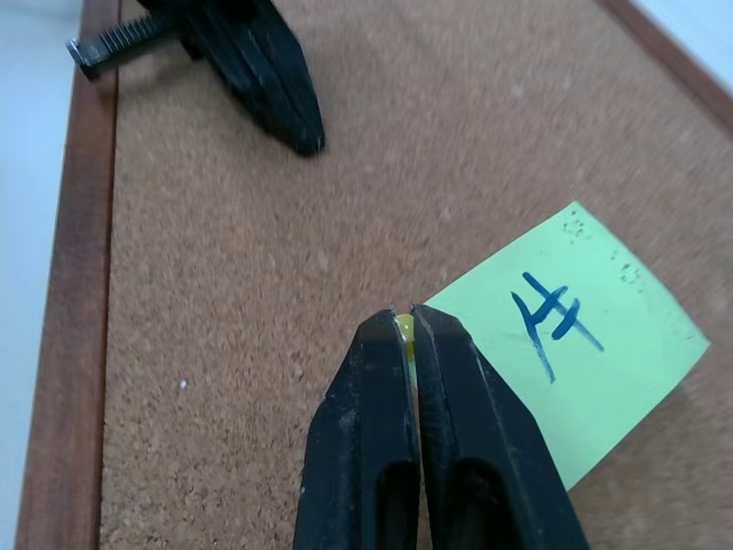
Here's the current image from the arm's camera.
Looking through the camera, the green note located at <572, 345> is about 11.6 cm away.
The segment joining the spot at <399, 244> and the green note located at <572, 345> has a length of 6.6 cm.
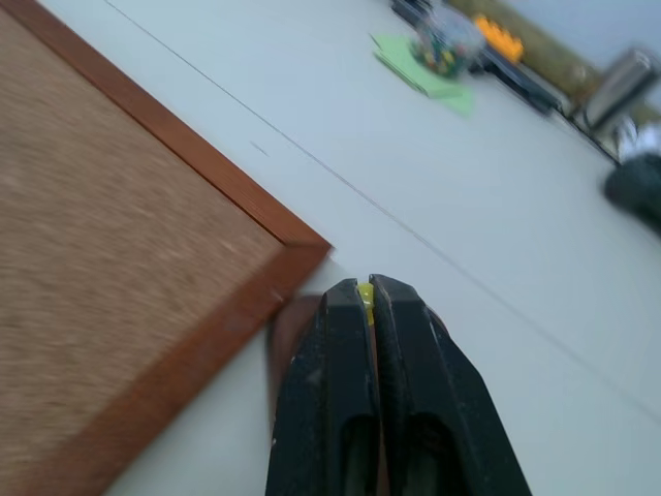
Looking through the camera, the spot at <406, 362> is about 6.5 cm away.
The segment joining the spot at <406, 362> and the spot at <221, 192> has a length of 15.3 cm.
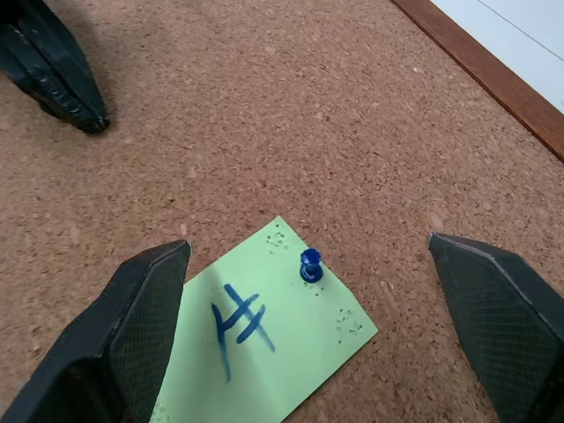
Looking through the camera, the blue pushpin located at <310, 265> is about 10.8 cm away.
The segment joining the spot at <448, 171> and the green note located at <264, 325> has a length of 9.5 cm.
